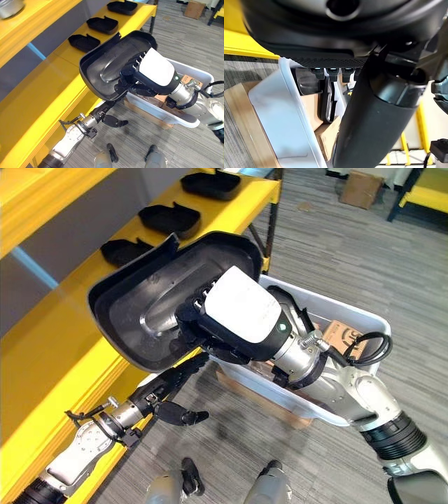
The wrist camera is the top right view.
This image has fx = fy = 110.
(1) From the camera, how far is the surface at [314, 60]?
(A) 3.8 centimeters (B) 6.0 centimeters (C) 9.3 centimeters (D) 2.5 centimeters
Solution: C
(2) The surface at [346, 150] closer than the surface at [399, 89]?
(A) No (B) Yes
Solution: A
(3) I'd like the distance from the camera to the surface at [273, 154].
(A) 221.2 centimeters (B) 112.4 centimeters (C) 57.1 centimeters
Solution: C
